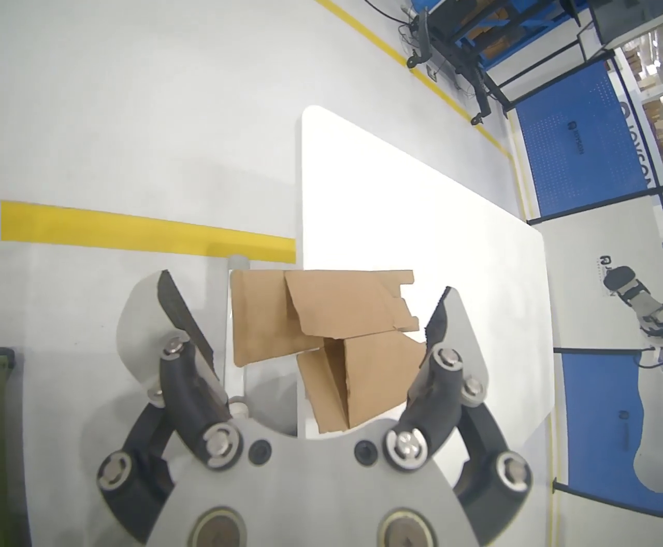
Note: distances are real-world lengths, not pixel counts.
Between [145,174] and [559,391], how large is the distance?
13.230 ft

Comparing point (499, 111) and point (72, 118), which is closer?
point (72, 118)

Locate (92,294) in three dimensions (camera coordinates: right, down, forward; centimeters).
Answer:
(-57.3, 4.2, 60.5)

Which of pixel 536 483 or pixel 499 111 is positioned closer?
pixel 536 483

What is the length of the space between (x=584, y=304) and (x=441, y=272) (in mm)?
3196

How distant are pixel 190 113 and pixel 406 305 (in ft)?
3.11

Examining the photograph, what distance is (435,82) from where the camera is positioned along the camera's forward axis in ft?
6.32

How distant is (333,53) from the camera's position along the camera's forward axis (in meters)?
1.28

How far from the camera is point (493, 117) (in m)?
2.66

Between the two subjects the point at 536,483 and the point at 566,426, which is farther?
the point at 566,426

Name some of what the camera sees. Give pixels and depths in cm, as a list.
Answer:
- brown carton (331,321): 24.0 cm

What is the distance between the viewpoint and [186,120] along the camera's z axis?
2.632ft

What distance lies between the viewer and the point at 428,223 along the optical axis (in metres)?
0.40

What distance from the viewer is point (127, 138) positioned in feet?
2.29

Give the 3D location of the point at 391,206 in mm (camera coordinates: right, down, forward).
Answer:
(105, -100, 349)

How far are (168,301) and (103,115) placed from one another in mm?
930

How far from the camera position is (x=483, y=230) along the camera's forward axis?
0.54 metres

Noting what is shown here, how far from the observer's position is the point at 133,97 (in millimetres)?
716
